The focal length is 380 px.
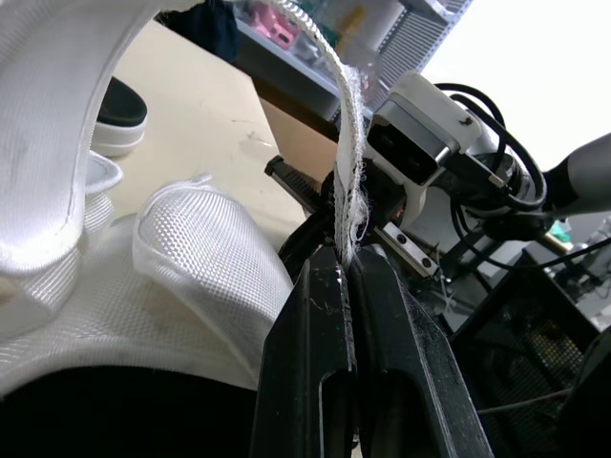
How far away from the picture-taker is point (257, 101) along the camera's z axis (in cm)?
58.4

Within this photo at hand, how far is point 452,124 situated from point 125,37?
151mm

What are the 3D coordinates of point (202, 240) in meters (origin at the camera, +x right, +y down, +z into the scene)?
(-0.028, 0.003, 0.101)

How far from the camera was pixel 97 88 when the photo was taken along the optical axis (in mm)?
93

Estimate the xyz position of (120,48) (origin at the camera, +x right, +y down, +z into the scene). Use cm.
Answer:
(-4.5, -4.4, 9.0)

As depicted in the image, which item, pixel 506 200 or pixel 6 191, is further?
pixel 506 200

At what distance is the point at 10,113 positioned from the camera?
0.078 metres

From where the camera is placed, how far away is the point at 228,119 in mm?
446

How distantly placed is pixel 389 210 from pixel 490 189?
2.08 inches

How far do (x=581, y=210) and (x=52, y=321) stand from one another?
0.381m

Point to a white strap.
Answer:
(350, 144)

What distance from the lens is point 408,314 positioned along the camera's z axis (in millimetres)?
66

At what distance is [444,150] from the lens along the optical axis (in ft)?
0.603

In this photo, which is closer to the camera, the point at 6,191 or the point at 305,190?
the point at 6,191

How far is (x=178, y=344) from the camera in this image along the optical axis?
0.094m

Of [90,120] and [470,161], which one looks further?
[470,161]

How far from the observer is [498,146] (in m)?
0.263

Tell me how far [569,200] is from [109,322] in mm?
362
